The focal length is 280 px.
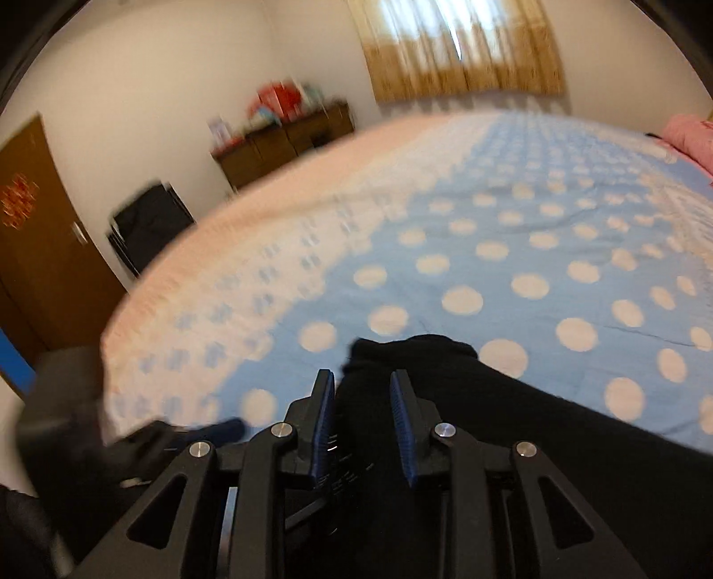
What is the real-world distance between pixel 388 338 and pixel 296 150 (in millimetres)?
2110

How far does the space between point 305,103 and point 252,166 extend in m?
0.980

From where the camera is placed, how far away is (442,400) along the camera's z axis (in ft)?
0.420

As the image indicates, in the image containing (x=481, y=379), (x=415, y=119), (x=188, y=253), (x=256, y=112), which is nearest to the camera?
(x=481, y=379)

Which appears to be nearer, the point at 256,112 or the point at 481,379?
the point at 481,379

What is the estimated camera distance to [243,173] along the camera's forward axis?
5.832 feet

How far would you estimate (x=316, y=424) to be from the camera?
80mm

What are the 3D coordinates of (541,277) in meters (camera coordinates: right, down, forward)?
(0.146, -0.023, 0.184)

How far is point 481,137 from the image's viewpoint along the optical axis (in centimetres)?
54.1

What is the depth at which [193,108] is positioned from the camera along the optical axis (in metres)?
1.462

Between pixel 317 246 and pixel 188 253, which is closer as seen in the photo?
pixel 317 246

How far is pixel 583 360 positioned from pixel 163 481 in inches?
8.19

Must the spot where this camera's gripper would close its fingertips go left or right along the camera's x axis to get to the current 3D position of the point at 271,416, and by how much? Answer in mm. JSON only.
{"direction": "left", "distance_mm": 63}

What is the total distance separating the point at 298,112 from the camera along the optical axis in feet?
5.897

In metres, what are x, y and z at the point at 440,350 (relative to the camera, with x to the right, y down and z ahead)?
(0.046, 0.025, 0.151)

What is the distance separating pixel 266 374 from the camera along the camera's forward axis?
0.663 ft

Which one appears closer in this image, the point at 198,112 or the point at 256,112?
the point at 198,112

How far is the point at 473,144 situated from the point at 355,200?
0.353 m

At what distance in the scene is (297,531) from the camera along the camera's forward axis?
9.3cm

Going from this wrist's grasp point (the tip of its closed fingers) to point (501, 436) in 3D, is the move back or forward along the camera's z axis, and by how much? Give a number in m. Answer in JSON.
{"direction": "back", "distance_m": 0.024}

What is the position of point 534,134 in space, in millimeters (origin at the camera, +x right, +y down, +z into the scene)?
(470, -460, 512)

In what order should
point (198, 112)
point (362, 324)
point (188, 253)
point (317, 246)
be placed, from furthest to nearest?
point (198, 112)
point (188, 253)
point (317, 246)
point (362, 324)

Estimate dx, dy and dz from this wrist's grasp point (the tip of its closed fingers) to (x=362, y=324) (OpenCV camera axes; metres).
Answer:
(0.001, -0.023, 0.081)

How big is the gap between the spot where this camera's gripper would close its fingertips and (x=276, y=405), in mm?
87

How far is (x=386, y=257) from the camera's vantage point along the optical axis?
264 millimetres

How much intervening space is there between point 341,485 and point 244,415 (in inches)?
4.03

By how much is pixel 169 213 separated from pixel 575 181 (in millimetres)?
2134
